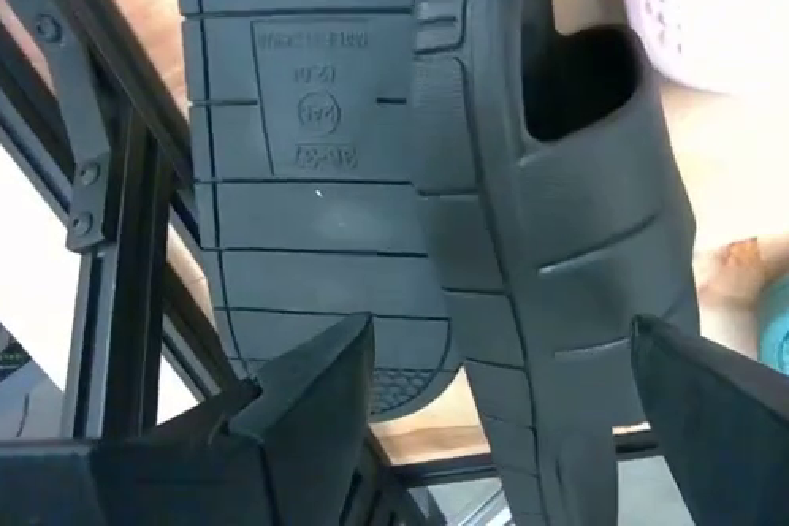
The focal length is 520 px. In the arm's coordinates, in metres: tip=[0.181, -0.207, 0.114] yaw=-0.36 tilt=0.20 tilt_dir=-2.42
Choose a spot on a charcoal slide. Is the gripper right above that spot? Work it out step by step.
Charcoal slide: at (556, 227)
Spot straight below the gripper: (510, 155)
Error right in the picture: about 0.010 m
Error up in the picture: about 0.020 m, after correcting for the viewing angle (in raw pixels, the point is below the landing spot)
Picture right, in the arm's axes = (cos(yaw), sin(yaw)) = (cos(-0.36), sin(-0.36)) = (0.936, -0.352)
Picture up, in the arm's axes = (-sin(yaw), cos(yaw)) = (0.352, 0.936)
Move = error right * picture right + error up * picture up = 0.010 * (0.936, -0.352) + 0.020 * (0.352, 0.936) = (0.016, 0.015) m
Goal = tip + move = (0.181, -0.207) + (0.016, 0.015) = (0.197, -0.192) m
Distance to move = sqrt(0.016^2 + 0.015^2) = 0.022 m
Lined up (within 0.02 m)? 0.022 >= 0.02, so no
